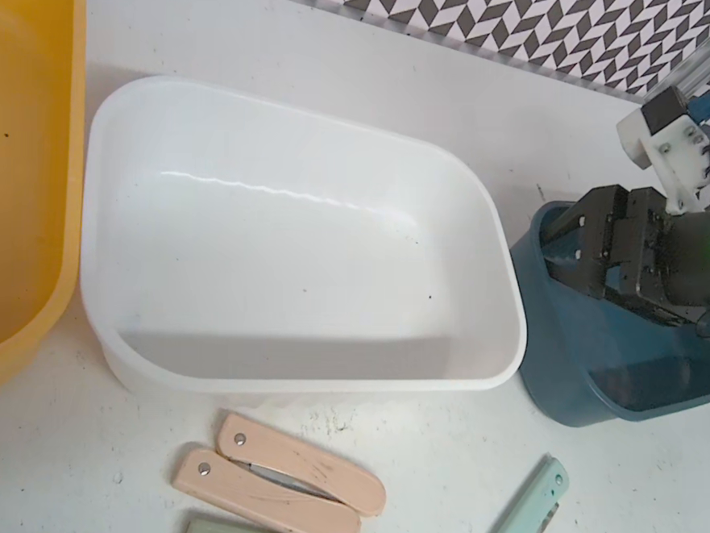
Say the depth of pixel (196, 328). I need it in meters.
0.316 m
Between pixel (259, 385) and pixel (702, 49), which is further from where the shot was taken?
pixel (702, 49)
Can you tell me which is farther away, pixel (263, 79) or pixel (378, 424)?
pixel (263, 79)
